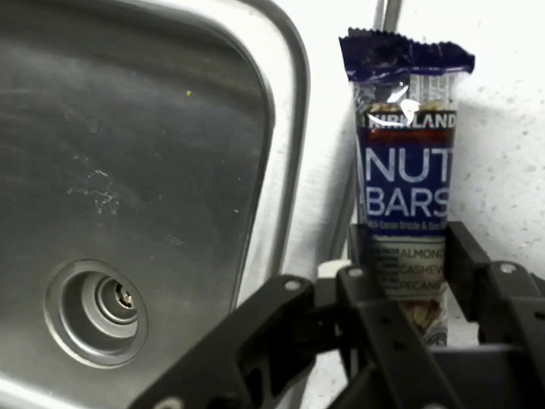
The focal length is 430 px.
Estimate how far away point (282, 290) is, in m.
0.120
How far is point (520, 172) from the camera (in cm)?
19.9
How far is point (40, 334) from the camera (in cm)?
45.0
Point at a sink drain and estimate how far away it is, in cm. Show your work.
Pixel: (96, 320)
Edges: (50, 283), (141, 344)
Apparent size = √((141 - 50)² + (344 - 283)²) = 110 px
Real size ≈ 11.1 cm
Depth = focal length × real size / apparent size = 430 × 11.1 / 110 = 43.4 cm
